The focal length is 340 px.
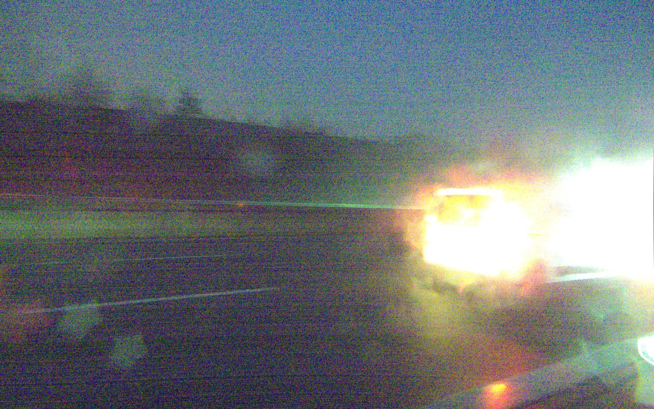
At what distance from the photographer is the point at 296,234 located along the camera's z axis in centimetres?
1432

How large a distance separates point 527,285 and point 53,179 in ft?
141

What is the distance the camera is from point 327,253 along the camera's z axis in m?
9.43

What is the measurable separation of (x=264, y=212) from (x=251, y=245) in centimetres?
431

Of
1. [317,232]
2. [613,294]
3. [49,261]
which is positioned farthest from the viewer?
[317,232]

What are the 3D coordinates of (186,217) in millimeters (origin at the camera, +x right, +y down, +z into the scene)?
(-5685, 397, 13373)

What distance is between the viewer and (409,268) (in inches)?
177

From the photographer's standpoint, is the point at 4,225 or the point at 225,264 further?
the point at 4,225

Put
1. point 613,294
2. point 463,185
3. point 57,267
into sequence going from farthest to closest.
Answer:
point 57,267 → point 613,294 → point 463,185

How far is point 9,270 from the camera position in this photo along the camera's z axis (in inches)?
254

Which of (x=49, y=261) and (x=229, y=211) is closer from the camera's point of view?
(x=49, y=261)

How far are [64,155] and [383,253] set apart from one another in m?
42.6

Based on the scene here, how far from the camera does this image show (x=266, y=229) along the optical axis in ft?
48.2

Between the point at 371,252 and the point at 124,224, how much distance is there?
11.0 m

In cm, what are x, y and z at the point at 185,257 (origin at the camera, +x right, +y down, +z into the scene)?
(-360, 121, 838)

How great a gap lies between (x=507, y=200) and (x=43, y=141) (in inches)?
1804

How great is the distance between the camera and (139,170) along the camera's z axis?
3741 centimetres

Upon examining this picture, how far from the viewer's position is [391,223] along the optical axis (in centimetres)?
477

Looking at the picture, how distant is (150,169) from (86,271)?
35572 mm

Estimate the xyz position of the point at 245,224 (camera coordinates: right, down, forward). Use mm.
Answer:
(-3613, 721, 14409)

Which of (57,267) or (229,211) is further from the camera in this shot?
(229,211)

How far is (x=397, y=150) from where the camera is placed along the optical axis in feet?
205

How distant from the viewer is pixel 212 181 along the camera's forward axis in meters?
40.0
